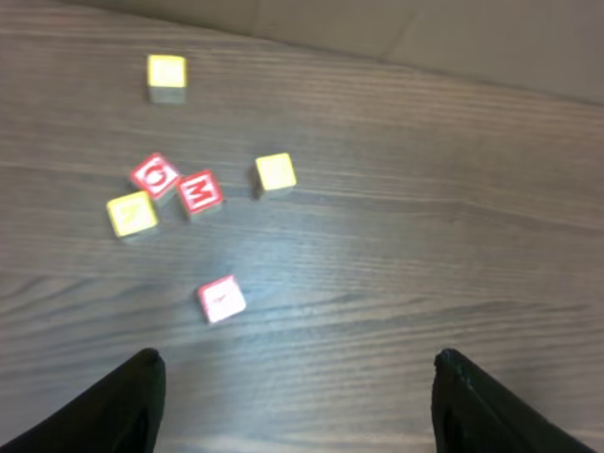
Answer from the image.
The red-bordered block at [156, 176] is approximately 30 millimeters in width.
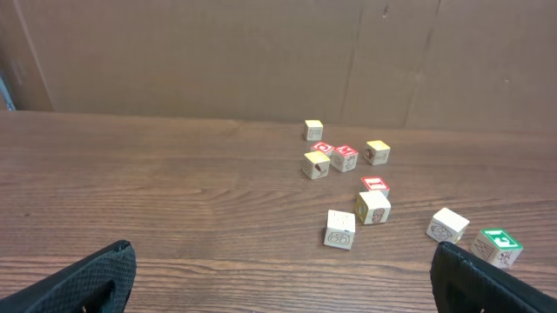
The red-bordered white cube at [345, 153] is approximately 39 millimeters in width.
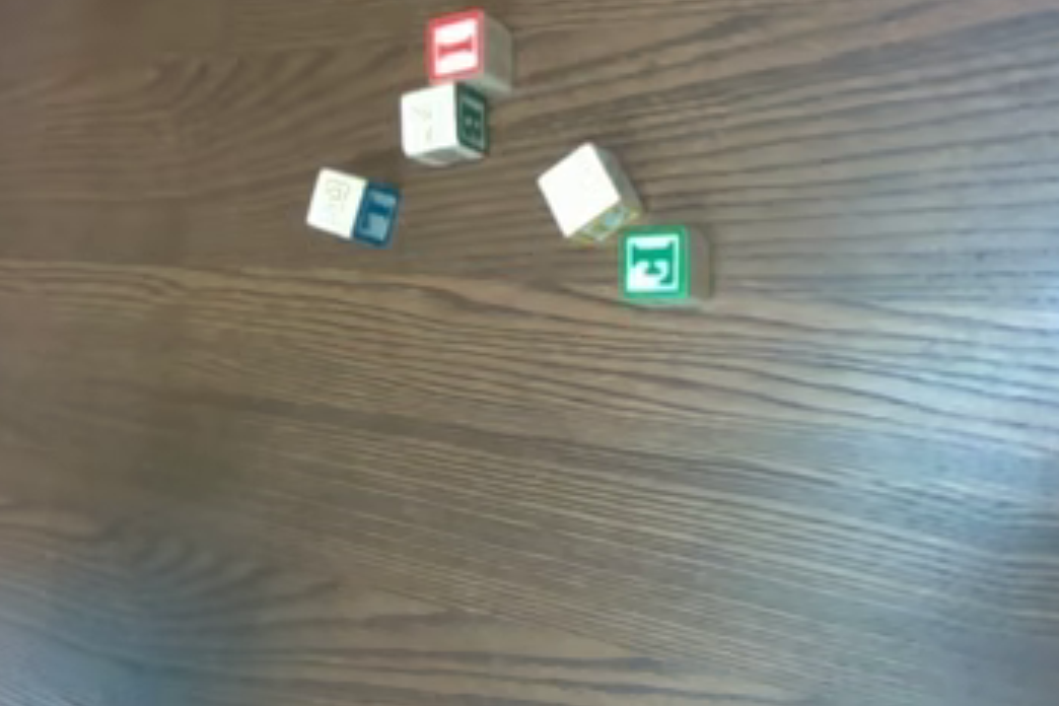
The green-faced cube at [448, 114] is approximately 40 millimeters in width.
